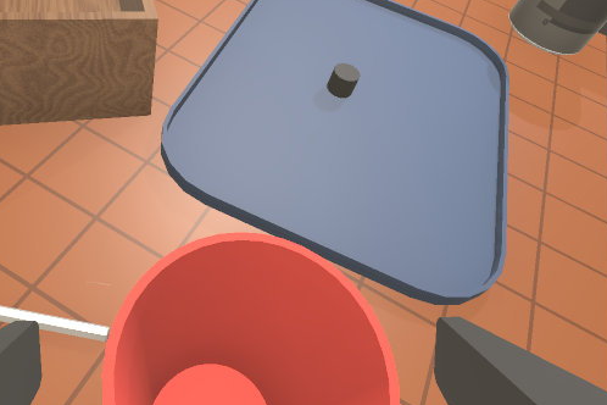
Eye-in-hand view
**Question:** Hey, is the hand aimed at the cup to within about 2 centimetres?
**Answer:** no

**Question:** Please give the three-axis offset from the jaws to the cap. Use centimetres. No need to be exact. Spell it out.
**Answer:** seven centimetres right, seven centimetres up and twenty-three centimetres forward

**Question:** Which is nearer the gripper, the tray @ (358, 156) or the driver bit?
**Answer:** the driver bit

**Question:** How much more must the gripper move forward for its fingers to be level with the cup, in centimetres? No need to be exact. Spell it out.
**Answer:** eight centimetres

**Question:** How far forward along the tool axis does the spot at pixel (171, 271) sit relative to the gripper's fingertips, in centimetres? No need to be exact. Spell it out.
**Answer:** three centimetres

